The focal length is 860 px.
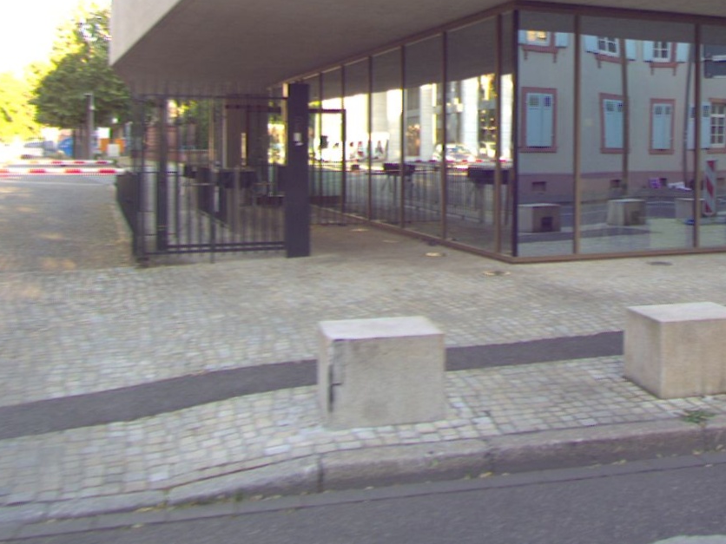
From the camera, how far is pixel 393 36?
43.8 feet

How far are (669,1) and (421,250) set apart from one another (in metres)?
4.23

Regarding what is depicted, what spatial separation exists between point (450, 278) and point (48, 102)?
4692 cm

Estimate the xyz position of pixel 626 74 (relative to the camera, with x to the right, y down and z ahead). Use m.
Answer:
(8.79, -6.28, 27.47)

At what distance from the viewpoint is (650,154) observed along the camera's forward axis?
93.5ft

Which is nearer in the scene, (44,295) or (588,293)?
(588,293)

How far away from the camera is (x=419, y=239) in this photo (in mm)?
12092

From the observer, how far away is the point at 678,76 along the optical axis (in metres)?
28.3

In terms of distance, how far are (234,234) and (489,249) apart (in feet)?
15.0

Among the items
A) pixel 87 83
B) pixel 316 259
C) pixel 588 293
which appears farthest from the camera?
pixel 87 83

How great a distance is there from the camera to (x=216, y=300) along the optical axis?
825cm

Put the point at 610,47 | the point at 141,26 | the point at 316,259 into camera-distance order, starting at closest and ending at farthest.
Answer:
the point at 316,259
the point at 141,26
the point at 610,47

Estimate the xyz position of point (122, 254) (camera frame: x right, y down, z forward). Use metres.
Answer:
(-3.00, -0.24, 11.38)

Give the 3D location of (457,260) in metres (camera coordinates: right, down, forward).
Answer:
(1.10, -0.12, 9.98)

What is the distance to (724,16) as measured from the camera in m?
10.2

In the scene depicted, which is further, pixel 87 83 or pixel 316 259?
pixel 87 83

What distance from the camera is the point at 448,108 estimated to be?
11353 millimetres

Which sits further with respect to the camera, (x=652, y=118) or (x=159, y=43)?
(x=652, y=118)

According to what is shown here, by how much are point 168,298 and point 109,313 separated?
25.9 inches

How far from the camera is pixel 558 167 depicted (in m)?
26.4

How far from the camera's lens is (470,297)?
796 cm

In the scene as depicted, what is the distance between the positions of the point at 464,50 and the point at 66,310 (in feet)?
30.9

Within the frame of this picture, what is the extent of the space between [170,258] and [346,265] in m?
2.58
